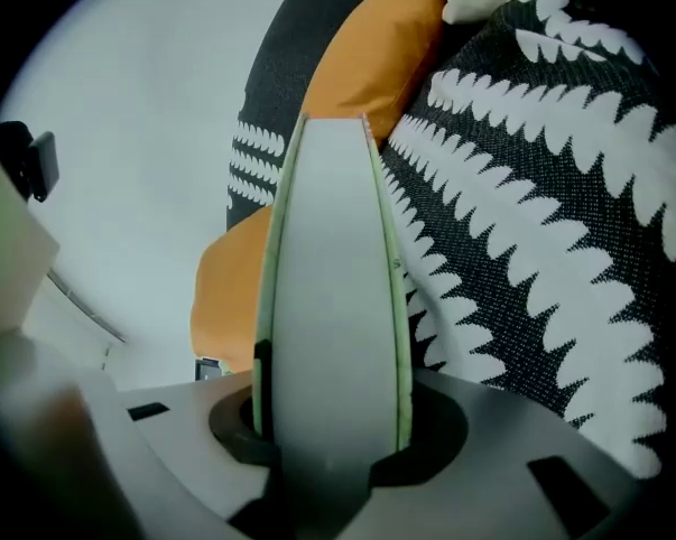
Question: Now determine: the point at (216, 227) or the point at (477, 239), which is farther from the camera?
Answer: point at (216, 227)

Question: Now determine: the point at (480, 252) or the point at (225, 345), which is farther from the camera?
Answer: point at (225, 345)

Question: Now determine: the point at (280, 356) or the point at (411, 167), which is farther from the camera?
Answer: point at (411, 167)

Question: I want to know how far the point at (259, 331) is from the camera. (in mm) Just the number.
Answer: 61

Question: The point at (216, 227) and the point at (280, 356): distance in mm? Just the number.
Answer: 650

